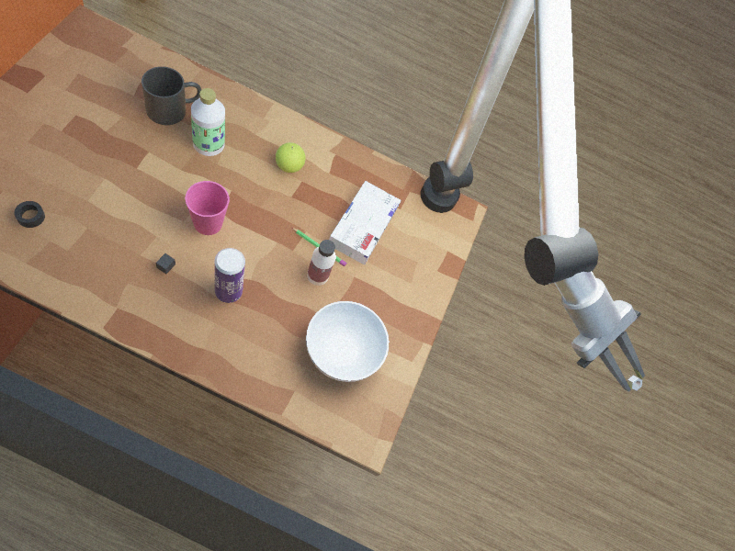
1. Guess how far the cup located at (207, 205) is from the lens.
1.2 metres.
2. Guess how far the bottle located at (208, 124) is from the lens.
1.2 metres.
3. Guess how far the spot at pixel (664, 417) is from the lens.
2.3 metres.
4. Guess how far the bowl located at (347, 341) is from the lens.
1.2 metres.
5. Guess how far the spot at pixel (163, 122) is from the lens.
1.3 metres.
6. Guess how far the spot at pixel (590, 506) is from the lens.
2.1 metres.
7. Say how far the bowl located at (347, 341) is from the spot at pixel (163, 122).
0.6 metres.
